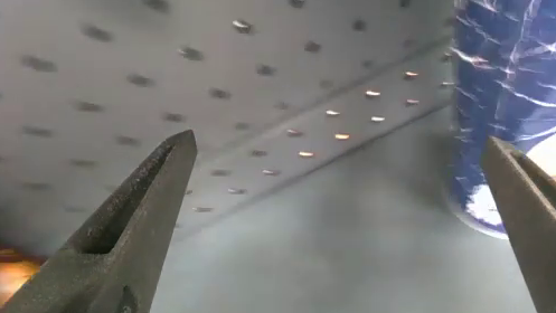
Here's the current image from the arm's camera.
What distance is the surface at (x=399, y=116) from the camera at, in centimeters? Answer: about 23.7 cm
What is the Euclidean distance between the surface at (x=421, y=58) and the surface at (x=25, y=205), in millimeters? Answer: about 223 mm
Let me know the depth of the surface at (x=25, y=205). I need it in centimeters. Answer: about 19.3 cm
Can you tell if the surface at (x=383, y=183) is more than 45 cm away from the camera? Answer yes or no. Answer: no
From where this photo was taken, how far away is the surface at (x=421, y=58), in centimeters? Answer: about 20.5 cm
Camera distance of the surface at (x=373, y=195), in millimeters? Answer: about 226 mm
